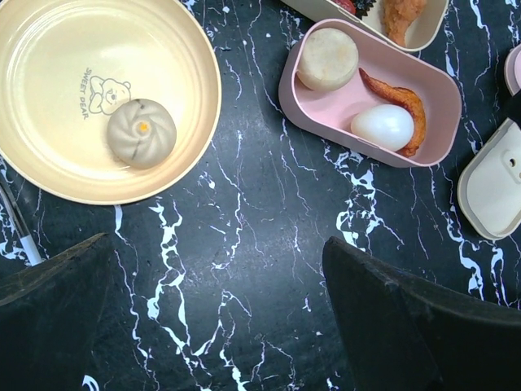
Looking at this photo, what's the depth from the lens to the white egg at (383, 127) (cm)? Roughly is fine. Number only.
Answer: 34
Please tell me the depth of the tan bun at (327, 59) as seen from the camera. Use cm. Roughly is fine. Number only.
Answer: 32
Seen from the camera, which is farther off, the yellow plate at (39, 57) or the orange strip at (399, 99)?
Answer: orange strip
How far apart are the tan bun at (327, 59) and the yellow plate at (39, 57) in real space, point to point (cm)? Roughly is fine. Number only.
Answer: 26
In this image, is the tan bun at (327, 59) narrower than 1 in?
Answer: No
